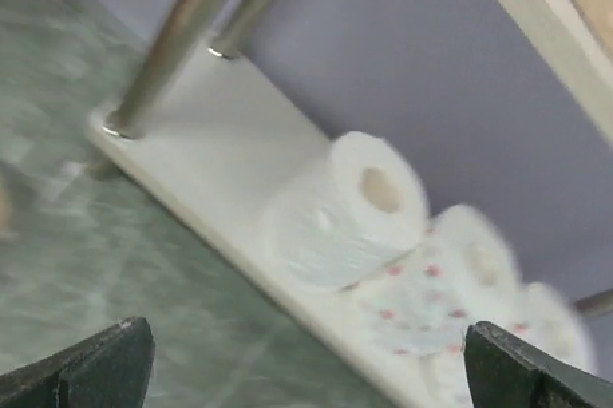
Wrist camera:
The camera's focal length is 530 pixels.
Centering the tool tip on the white paper towel roll @ (558, 331) calls for a sideways translation of 21 centimeters right.
The distance between the lens and the white paper towel roll @ (558, 331) is 48 centimeters.
